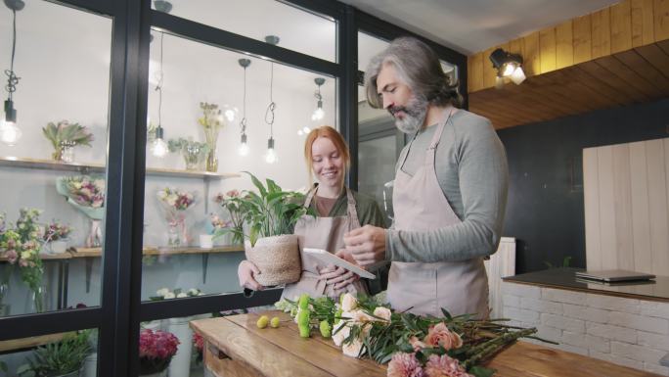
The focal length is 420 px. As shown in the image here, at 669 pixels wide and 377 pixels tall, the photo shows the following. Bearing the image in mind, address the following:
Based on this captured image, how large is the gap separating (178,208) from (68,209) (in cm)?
55

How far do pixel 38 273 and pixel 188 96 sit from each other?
1.21 m

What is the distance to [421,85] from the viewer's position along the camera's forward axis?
1.29 m

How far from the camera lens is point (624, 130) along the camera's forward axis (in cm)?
434

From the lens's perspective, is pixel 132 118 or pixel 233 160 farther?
pixel 233 160

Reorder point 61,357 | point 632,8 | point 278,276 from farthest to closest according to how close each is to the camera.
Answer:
1. point 632,8
2. point 61,357
3. point 278,276

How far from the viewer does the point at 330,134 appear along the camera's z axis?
1.80 metres

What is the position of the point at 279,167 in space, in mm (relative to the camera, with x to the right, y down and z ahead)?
(-381, -141, 2861)

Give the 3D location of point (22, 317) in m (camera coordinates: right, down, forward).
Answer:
(-1.37, 0.57, 1.82)

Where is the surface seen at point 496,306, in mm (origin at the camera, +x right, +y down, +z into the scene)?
(1910, 1385, 4902)

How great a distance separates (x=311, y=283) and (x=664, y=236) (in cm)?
345

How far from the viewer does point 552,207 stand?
190 inches

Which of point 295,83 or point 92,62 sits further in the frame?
point 295,83

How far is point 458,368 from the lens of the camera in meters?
0.69

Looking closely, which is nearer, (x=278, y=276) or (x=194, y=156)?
(x=278, y=276)

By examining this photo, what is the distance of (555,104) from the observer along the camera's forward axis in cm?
429

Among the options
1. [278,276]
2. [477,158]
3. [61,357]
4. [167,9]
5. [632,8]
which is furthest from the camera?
[632,8]

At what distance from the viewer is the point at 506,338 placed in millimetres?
944

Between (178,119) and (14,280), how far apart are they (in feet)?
3.72

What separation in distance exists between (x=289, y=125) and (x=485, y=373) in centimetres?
241

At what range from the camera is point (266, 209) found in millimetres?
1394

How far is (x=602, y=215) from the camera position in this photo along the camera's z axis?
3.92 m

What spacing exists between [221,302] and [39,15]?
67.5 inches
